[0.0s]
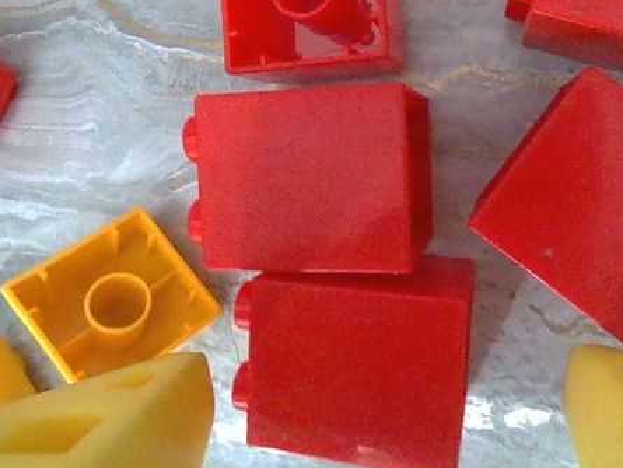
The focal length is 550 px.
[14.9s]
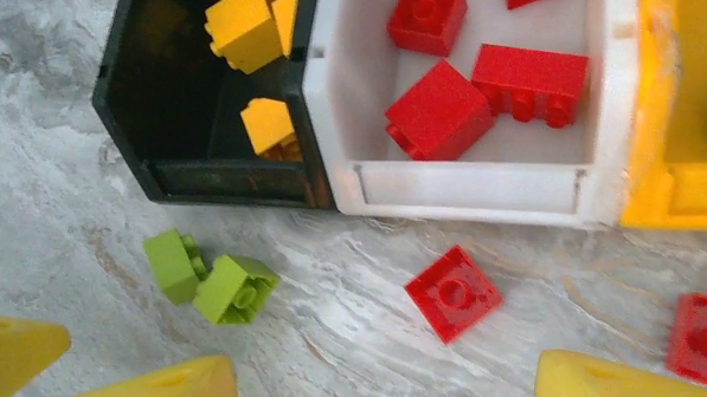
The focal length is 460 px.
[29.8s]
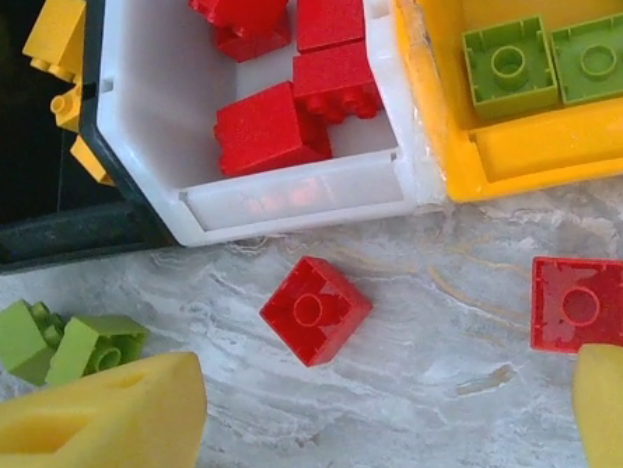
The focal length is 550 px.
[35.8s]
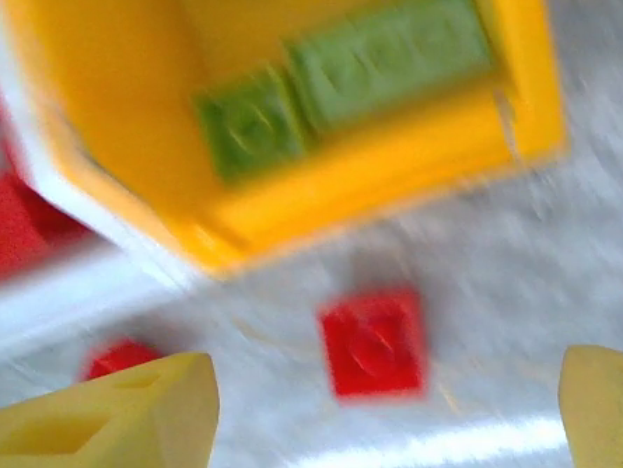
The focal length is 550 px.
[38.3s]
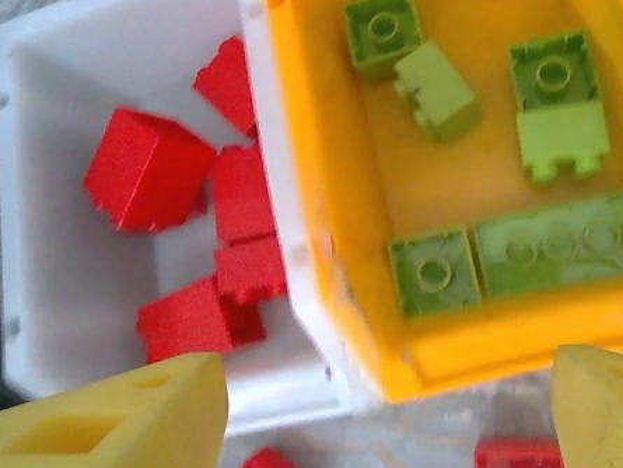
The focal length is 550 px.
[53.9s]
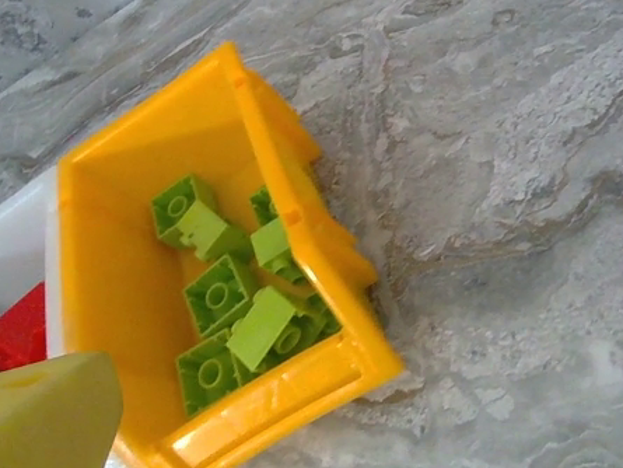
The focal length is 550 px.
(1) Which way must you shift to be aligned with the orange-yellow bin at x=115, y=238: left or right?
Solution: Left
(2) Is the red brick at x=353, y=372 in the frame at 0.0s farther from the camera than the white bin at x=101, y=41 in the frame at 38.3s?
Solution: No
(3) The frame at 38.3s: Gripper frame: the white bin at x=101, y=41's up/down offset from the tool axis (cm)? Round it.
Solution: 2 centimetres up
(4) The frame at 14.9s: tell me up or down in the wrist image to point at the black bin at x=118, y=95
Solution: Up
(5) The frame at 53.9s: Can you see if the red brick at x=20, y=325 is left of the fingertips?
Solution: Yes
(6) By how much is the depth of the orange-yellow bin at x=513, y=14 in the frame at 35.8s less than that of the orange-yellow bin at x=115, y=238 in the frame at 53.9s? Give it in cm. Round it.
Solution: 17 centimetres
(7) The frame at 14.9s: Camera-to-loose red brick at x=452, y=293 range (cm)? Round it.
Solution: 21 centimetres
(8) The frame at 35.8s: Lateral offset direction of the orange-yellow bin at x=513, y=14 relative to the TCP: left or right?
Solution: Right
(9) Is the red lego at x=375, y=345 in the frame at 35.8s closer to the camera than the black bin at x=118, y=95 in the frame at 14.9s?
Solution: Yes
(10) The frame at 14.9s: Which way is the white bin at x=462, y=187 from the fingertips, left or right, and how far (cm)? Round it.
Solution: 3 centimetres right
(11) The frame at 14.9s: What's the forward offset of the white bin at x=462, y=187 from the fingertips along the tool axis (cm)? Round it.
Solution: 11 centimetres
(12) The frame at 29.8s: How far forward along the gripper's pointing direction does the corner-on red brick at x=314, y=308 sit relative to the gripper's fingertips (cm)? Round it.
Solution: 11 centimetres
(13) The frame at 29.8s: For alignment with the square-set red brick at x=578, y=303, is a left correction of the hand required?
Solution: No
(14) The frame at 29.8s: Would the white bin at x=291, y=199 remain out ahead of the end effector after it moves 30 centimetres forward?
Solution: No
